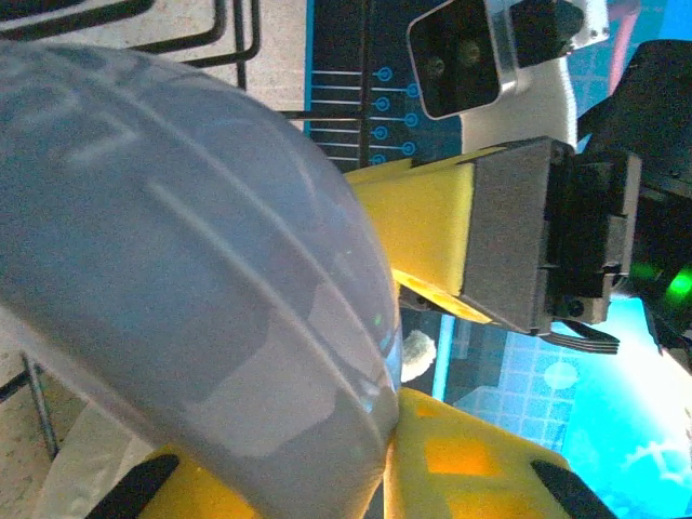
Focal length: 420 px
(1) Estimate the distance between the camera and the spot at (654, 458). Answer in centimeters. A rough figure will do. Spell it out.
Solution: Sixty-two centimetres.
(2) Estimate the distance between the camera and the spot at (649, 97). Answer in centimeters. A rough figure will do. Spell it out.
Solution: Nineteen centimetres.
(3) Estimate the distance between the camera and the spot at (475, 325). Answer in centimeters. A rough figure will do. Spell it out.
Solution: Sixty-one centimetres.
